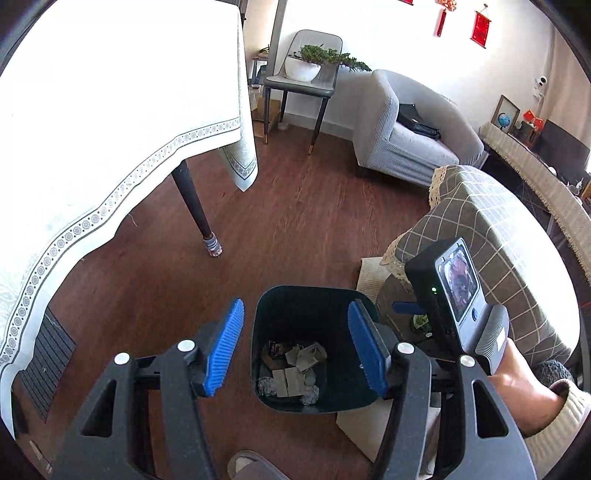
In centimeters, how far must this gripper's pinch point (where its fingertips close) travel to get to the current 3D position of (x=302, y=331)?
47.6

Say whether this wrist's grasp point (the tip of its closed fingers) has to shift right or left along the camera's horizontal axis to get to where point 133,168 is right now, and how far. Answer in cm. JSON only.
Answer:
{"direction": "left", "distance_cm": 20.2}

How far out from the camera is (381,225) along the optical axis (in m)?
1.00

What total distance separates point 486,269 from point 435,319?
166 millimetres

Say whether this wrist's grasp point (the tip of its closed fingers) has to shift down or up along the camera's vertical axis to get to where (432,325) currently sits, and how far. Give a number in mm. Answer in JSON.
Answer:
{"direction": "down", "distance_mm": 29}

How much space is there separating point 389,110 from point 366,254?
2.254 ft

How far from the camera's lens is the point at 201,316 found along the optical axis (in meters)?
0.61

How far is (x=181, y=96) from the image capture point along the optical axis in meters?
0.25

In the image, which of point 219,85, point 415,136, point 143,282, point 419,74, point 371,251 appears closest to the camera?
point 219,85

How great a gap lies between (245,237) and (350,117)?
1298mm

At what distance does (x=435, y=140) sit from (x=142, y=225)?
1.62m

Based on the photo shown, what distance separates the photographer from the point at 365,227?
0.98 m

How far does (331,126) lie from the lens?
1589 millimetres

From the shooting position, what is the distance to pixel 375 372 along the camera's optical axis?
7.3 centimetres

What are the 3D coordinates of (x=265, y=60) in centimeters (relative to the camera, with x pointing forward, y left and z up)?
(245.0, 41.2, 264.5)

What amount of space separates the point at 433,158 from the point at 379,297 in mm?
904

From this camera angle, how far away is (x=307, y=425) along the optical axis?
45.2 centimetres

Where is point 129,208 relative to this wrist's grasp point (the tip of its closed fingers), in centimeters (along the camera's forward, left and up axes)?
(10.5, 21.2, 8.2)

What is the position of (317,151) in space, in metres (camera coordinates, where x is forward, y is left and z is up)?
(1.395, -0.155, 0.608)

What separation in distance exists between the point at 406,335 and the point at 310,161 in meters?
1.08

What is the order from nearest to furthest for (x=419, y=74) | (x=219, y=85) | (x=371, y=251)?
(x=219, y=85) < (x=371, y=251) < (x=419, y=74)

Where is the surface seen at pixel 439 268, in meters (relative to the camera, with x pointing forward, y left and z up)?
(0.146, -0.111, -0.018)

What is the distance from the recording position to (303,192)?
106.6 cm

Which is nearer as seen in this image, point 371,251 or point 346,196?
point 371,251

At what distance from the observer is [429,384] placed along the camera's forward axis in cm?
5.4

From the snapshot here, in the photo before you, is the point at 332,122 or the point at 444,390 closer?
the point at 444,390

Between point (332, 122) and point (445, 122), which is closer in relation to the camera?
point (445, 122)
